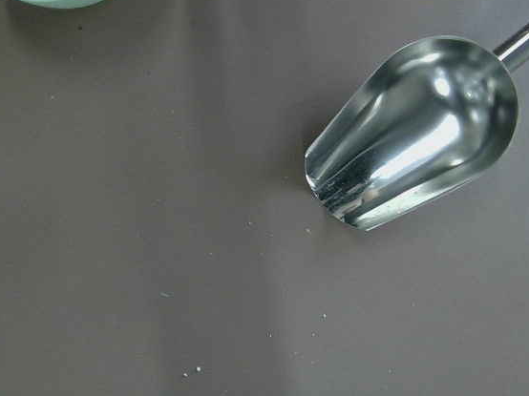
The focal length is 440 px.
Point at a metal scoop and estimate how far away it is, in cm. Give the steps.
Position in the image: (432, 116)
Opposite edges: (426, 39), (489, 165)
Apparent size = sqrt((489 - 426)**2 + (165 - 39)**2) = 141 px
Real size ~ 9.1 cm
Depth = focal length * real size / apparent size = 440 * 9.1 / 141 = 28.4 cm
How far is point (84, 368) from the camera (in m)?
0.334
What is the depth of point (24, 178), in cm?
34.2
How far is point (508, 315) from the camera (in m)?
0.316
